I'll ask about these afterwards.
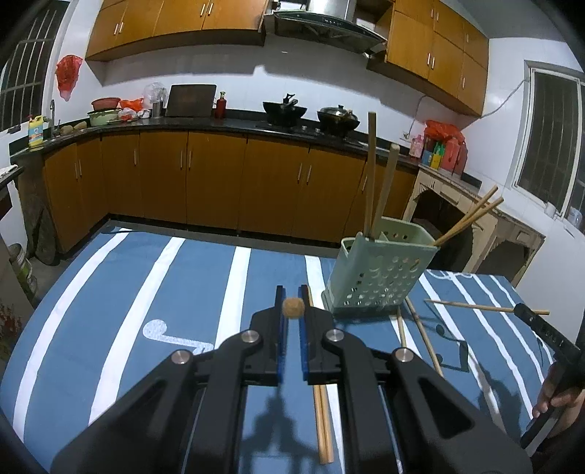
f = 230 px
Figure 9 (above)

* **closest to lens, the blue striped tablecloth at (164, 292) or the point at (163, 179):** The blue striped tablecloth at (164, 292)
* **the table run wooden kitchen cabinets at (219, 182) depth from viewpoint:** 1.4 metres
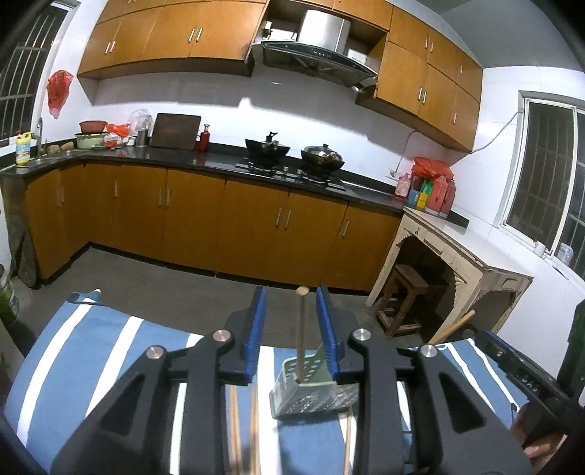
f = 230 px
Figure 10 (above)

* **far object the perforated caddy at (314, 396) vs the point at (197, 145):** The point at (197, 145)
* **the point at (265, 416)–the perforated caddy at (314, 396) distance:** 0.1 metres
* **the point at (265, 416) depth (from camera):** 0.3 metres
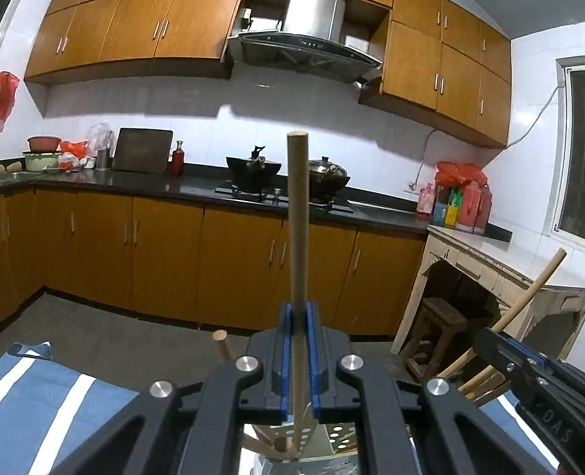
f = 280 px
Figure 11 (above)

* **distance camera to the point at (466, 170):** 1.7 metres
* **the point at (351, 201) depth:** 1.9 metres
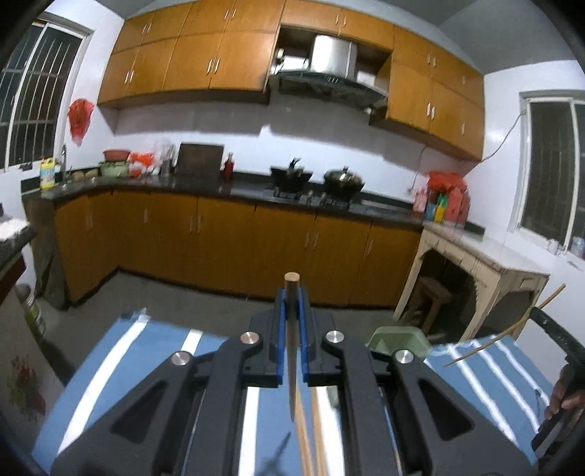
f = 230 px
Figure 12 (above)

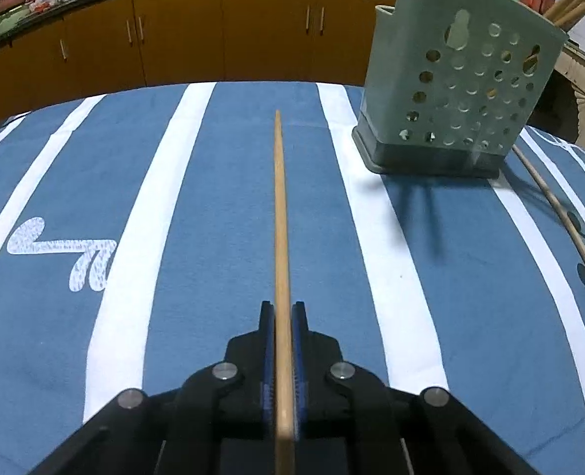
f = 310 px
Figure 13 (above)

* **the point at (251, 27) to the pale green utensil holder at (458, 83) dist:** 1.2 metres
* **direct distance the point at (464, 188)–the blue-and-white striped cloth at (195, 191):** 0.2 metres
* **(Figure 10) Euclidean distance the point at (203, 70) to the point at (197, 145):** 0.7 metres
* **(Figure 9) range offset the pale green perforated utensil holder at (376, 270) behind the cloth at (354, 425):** 0.2 metres
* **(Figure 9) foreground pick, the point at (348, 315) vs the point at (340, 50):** The point at (348, 315)
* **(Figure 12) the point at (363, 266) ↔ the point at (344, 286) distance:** 0.2 metres
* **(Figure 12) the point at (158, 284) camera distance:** 1.5 metres
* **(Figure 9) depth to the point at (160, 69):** 1.3 metres
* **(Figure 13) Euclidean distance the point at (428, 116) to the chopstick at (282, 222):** 0.1 metres
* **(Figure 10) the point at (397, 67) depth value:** 1.2 metres
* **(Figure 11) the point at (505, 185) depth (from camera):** 1.6 metres
